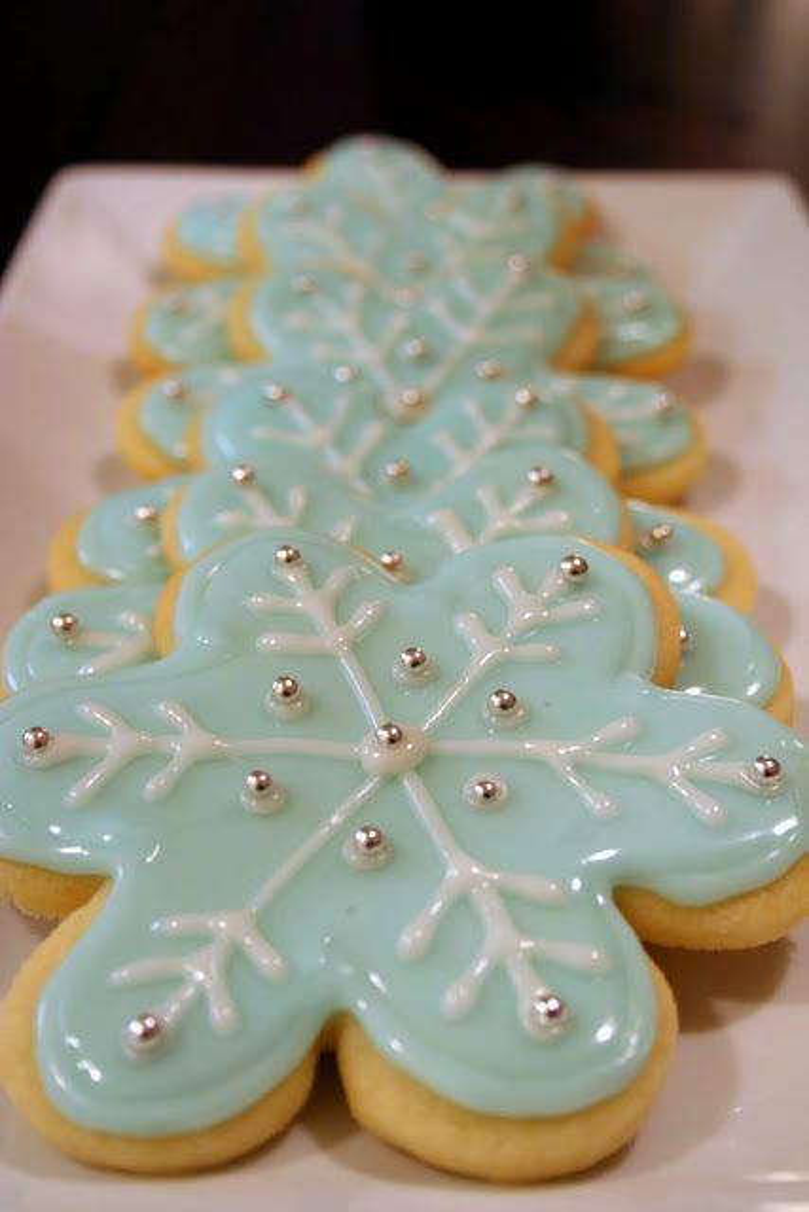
longest side of the icing branch line at (161, 743) (m) = 0.04
the icing branch line at (161, 743) distance to camera (m) = 0.22
